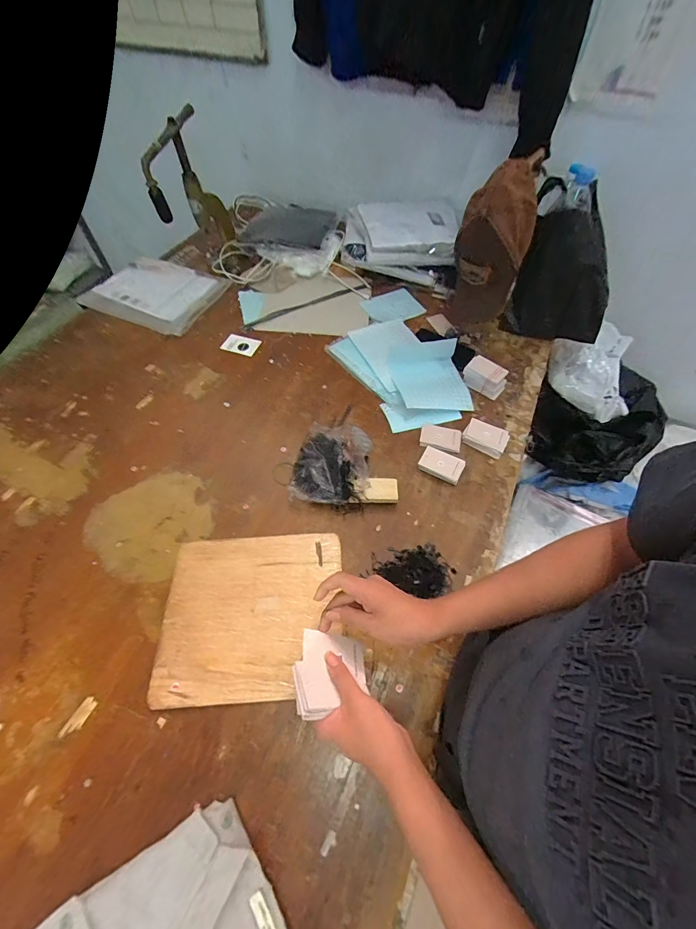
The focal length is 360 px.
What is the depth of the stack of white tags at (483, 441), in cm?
76.3
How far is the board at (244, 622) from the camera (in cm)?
59.0
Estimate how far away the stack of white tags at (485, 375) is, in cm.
83.3
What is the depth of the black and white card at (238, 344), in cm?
95.0
